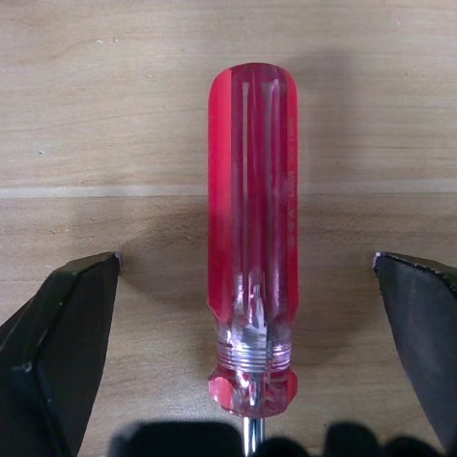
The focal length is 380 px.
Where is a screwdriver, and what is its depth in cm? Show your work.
Pixel: (252, 250)
Opposite edges: (208, 259), (298, 260)
Size in pixels = √((298 - 208)² + (260 - 259)²) = 90 px
True size ≈ 2.2 cm
Depth = focal length × true size / size in pixels = 380 × 2.2 / 90 = 9.3 cm
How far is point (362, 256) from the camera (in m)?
0.107
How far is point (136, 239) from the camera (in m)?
0.108
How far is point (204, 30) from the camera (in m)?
0.111
